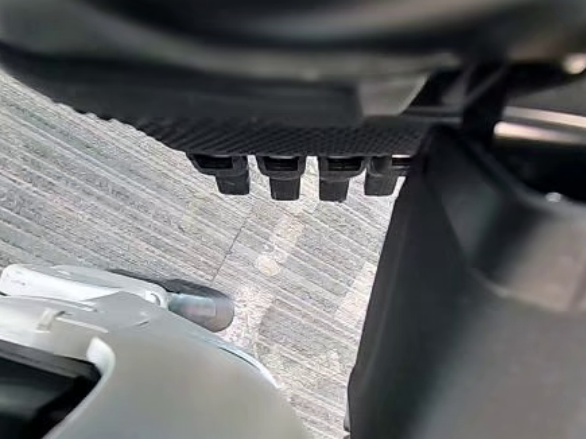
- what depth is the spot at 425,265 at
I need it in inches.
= 2.3
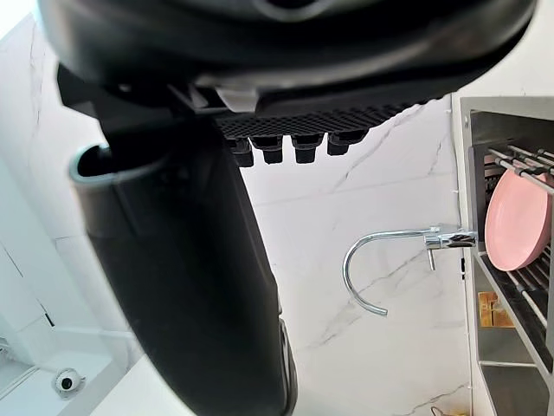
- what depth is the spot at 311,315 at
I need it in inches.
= 40.1
